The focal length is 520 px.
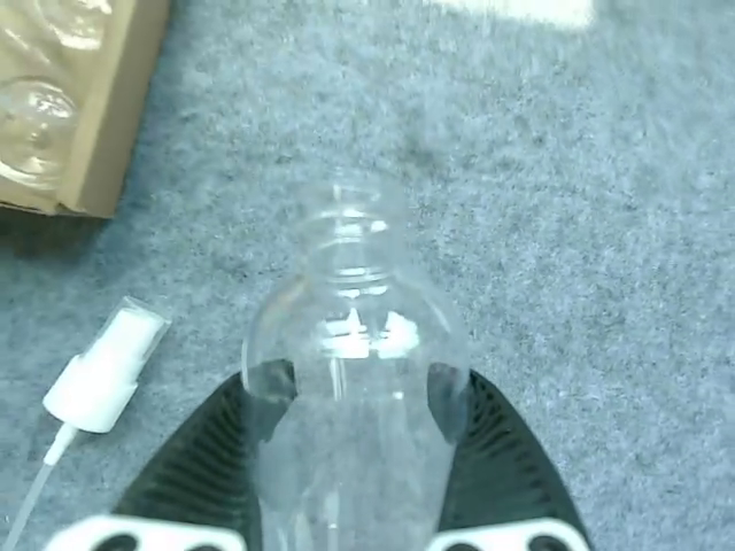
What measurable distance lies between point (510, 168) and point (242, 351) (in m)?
0.12

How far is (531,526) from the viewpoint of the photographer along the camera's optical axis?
0.08 metres

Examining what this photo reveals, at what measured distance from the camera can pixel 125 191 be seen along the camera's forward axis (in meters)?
0.18

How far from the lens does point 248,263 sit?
0.615ft

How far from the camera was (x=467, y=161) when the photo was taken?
203 millimetres

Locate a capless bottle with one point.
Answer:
(346,288)

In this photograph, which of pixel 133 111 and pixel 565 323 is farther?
pixel 565 323

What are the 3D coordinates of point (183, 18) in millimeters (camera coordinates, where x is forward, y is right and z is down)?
(181, -69, -90)

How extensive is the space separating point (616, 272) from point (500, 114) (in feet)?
0.27

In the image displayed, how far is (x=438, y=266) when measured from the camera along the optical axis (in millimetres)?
202

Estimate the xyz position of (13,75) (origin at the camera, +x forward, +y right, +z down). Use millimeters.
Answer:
(170, -121, -66)

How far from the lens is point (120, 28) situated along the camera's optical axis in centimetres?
14.4

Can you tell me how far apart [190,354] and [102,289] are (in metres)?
0.04

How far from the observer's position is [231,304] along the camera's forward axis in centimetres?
18.7

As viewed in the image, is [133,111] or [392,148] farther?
[392,148]

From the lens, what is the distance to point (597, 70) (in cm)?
21.2

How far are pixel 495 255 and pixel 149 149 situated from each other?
0.437 feet

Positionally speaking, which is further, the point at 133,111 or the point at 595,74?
the point at 595,74
